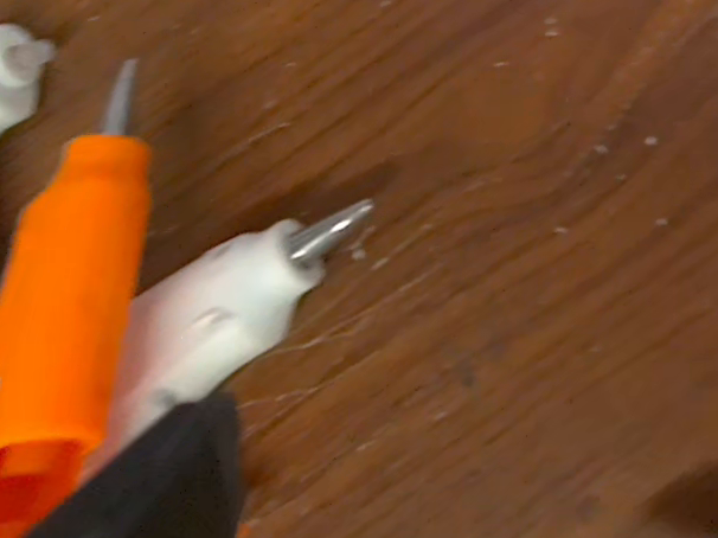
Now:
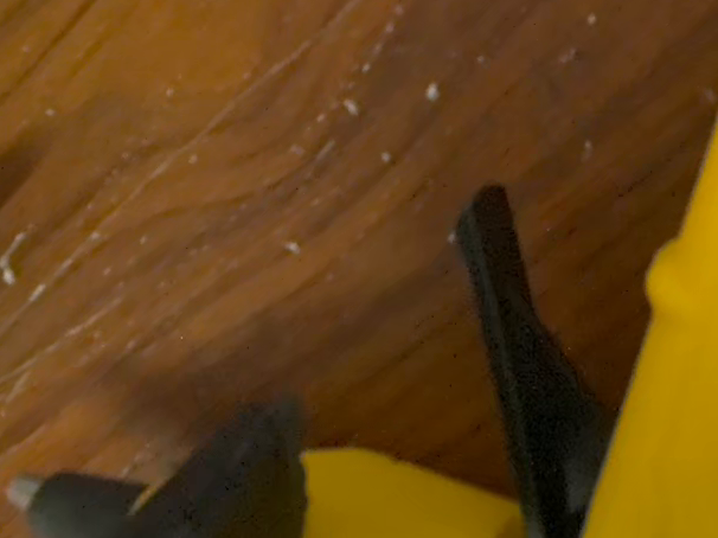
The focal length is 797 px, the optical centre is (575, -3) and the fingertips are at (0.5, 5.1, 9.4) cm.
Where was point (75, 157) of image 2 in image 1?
[415, 178]
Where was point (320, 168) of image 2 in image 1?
[580, 183]
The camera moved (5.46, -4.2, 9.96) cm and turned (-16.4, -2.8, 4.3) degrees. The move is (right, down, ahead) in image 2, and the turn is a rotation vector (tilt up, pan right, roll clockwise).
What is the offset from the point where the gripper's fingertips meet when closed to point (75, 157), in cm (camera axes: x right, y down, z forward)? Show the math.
Same point in image 1: (415, 178)
Lens distortion: small
With the camera's turn undone = (415, 178) rotated by (16.4, 2.8, -4.3) degrees = (464, -44)
Disparity in x = 464 − 75 = 389 px
Pixels from centre = 464 − 575 = -111 px
Depth = (focal length × move right − pixels from centre × move ahead) ÷ disparity = (797 × 5.46 − (-111) × 9.96) ÷ 389 = (4351.62 − (-1105.56)) ÷ 389 = 5457.18 ÷ 389 = 14.0 cm
Right of the camera ≈ -8.9 cm
Down from the camera ≈ 2.6 cm
From the fingertips = (right, down, depth) − fingertips = (-8.9, 2.6, 14.0) − (0.5, 5.1, 9.4) = (-9.4, -2.5, 4.6) cm
Would closing now pinch that exact spot? no
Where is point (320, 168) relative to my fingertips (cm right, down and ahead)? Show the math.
Same point in image 1: (580, 183)
Lens distortion: small
With the camera's turn undone = (580, 183) rotated by (16.4, 2.8, -4.3) degrees = (624, -50)
Disparity in x = 624 − 320 = 304 px
Pixels from centre = 624 − 575 = 49 px
Depth = (focal length × move right − pixels from centre × move ahead) ÷ disparity = (797 × 5.46 − 49 × 9.96) ÷ 304 = (4351.62 − 488.04) ÷ 304 = 3863.58 ÷ 304 = 12.7 cm
Right of the camera ≈ -4.1 cm
Down from the camera ≈ 2.5 cm
From the fingertips = (right, down, depth) − fingertips = (-4.1, 2.5, 12.7) − (0.5, 5.1, 9.4) = (-4.6, -2.6, 3.3) cm
Would closing now pinch that exact spot? no
